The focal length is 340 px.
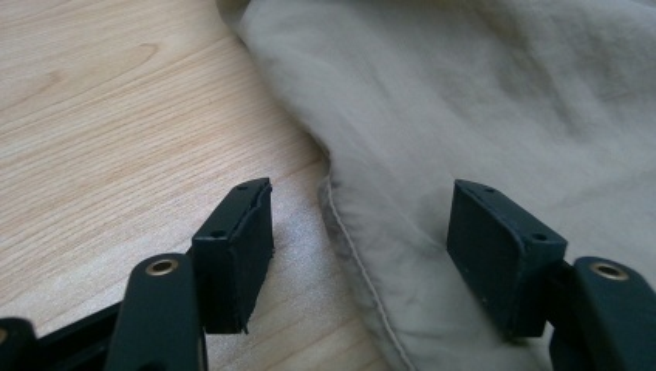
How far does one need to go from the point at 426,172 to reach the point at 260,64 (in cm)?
8.0

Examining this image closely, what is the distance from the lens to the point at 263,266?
10.0 cm

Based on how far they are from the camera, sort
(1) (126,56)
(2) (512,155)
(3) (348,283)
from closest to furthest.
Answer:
(3) (348,283)
(2) (512,155)
(1) (126,56)

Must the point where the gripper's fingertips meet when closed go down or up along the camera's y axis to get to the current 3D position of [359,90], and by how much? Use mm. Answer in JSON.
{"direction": "up", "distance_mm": 42}

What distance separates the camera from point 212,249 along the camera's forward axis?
6.8 centimetres

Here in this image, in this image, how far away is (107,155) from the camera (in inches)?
4.90

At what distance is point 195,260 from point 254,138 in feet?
0.23

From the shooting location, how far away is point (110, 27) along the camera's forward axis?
163mm

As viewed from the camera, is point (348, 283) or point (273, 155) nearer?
point (348, 283)

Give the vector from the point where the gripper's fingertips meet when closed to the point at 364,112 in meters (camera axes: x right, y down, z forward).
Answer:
(0.003, -0.033, 0.003)

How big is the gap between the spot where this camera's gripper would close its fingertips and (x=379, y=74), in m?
0.05

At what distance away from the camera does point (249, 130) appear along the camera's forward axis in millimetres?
132

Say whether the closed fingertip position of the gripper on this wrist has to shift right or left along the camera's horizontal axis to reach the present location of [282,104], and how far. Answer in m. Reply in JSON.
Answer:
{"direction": "left", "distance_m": 0.026}

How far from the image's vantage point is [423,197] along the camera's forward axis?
0.10 metres

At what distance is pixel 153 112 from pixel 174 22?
0.06 m

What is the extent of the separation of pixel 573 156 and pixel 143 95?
0.16 m

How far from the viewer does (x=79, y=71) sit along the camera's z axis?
5.77 inches

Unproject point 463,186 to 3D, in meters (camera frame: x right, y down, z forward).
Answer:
(0.035, 0.000, 0.087)

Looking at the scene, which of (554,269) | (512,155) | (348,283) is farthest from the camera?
(512,155)

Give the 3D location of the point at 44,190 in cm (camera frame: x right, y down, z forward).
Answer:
(-9.9, 0.2, 11.6)

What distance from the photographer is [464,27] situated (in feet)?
0.45

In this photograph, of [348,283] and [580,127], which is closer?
[348,283]

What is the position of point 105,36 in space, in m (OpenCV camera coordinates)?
(-0.107, -0.072, 0.160)

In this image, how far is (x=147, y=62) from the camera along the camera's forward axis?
0.15m

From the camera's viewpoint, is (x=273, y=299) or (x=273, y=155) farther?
(x=273, y=155)

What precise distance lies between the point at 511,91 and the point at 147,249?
14.0cm

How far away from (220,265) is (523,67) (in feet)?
0.43
